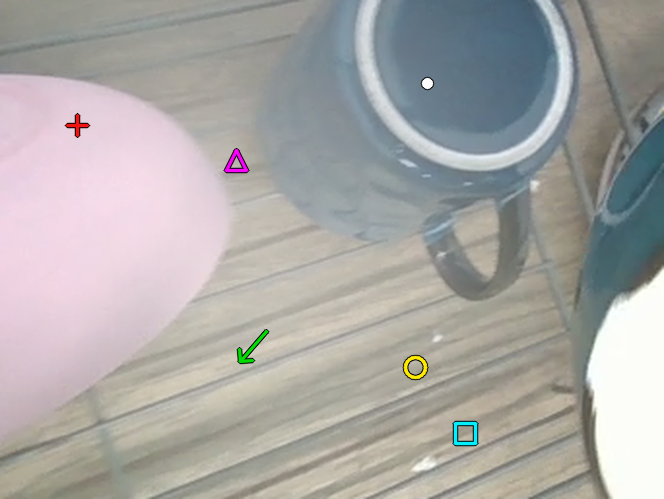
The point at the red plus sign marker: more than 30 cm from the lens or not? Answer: no
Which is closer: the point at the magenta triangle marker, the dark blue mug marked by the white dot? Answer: the dark blue mug marked by the white dot
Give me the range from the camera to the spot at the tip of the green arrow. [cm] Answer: 29.6 cm
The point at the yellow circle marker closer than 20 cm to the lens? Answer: no
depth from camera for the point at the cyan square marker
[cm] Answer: 32.3 cm
